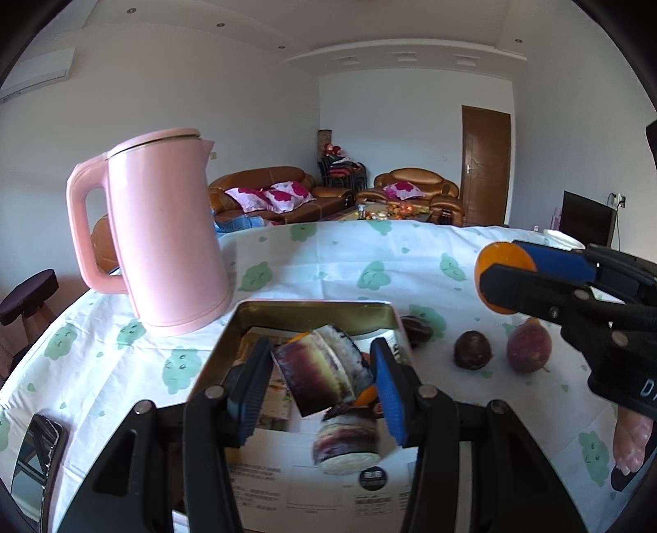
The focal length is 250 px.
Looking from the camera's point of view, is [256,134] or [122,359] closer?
[122,359]

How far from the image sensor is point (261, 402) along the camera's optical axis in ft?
0.303

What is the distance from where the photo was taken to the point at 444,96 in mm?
2968

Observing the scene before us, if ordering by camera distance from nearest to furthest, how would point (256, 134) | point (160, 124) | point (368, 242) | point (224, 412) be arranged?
1. point (224, 412)
2. point (368, 242)
3. point (160, 124)
4. point (256, 134)

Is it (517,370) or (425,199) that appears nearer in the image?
(517,370)

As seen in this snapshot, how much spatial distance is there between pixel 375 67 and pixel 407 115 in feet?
3.680

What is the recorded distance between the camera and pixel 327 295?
32.8 cm

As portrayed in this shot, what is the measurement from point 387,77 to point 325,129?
1.580m

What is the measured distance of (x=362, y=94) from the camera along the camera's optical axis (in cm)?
354.1

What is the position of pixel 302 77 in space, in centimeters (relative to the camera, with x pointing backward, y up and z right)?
(-334.2, 357.5, -34.0)

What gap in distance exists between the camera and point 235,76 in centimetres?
226.7

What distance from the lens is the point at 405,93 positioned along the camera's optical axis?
3240mm

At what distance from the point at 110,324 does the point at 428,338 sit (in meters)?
0.400

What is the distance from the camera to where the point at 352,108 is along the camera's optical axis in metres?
3.748

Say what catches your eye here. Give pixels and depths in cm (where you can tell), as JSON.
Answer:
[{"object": "phone", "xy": [37, 455]}, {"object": "pink kettle", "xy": [164, 238], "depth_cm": 22.4}, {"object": "orange", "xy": [505, 254], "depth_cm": 10.0}, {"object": "open pink tin box", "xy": [311, 315], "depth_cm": 24.2}]

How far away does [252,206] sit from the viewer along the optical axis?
7.404 ft

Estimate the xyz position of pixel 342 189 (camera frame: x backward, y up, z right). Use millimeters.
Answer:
(-3548, 1349, 316)

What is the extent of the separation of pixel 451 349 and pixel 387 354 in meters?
0.171
